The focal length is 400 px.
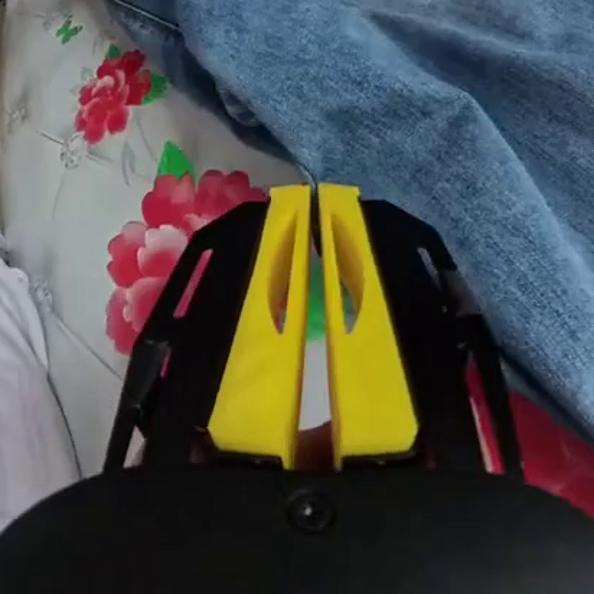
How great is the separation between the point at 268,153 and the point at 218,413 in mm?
164

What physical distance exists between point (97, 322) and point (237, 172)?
0.457 feet

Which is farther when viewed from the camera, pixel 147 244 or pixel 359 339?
pixel 147 244

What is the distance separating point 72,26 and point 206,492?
424 millimetres

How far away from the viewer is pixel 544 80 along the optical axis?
0.127 meters

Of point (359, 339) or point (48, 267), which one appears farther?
point (48, 267)

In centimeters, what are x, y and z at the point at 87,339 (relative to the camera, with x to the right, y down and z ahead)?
(-14.2, 3.4, 25.7)

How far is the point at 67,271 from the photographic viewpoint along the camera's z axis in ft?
0.879

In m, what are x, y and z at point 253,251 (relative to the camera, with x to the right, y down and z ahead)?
(-0.011, -0.011, 0.095)

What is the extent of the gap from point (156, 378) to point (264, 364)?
21 millimetres

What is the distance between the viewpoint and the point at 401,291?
0.281 ft

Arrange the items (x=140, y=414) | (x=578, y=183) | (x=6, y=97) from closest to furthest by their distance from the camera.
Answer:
1. (x=140, y=414)
2. (x=578, y=183)
3. (x=6, y=97)

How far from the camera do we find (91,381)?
0.833 feet

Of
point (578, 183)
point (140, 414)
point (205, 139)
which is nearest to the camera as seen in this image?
point (140, 414)

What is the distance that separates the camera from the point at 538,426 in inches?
5.95

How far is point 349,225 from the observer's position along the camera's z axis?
0.101 meters

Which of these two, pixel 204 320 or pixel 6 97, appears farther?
pixel 6 97

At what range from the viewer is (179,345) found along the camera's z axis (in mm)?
79

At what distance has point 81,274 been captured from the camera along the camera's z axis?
0.262 metres

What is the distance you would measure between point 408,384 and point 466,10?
0.171 metres

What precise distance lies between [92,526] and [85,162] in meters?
0.285

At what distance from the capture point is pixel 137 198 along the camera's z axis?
243mm

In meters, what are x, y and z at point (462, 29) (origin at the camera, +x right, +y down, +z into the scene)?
(0.075, -0.113, 0.141)
